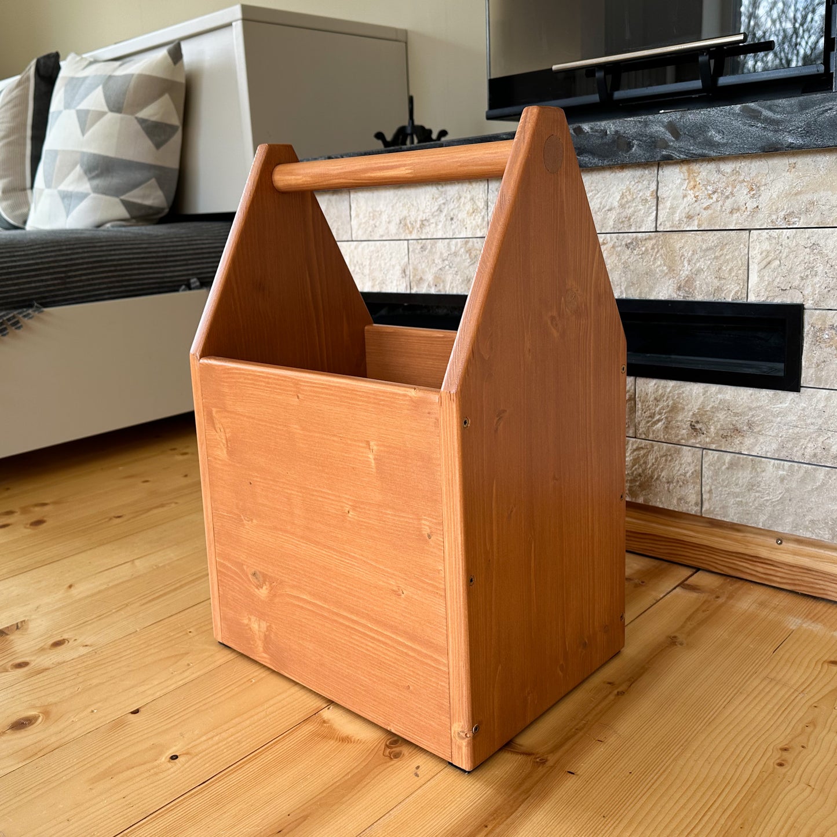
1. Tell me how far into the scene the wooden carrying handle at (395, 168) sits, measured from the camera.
1.219 m.
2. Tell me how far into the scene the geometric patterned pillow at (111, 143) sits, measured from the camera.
2.343 m.
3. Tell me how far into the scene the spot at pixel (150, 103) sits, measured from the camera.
2.354 m.
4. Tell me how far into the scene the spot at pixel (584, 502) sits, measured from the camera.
1.254 m.
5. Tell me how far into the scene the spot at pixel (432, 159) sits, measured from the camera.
1.185 m.
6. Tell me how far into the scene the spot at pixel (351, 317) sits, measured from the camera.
1.464 m.
